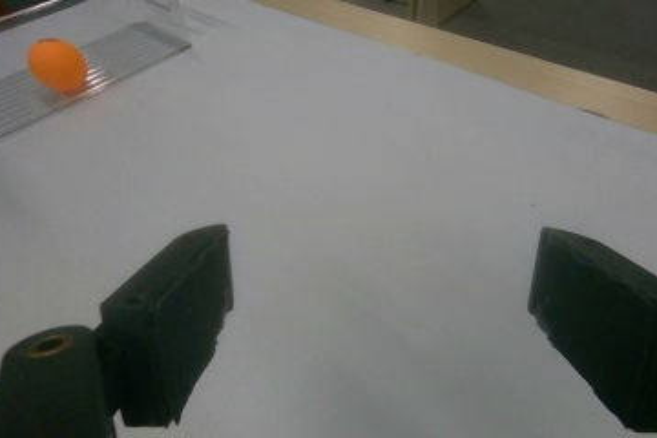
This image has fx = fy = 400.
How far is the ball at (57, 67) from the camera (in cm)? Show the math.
Actual size: about 4.1 cm
Opposite edges: (57, 39), (57, 92)
Apparent size = 92 - 39 = 53 px
Distance from the camera = focal length * actual size / apparent size = 400 * 4.1 / 53 = 30.9 cm
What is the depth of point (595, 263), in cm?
7.8
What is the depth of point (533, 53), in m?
1.61
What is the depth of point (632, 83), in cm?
144.9
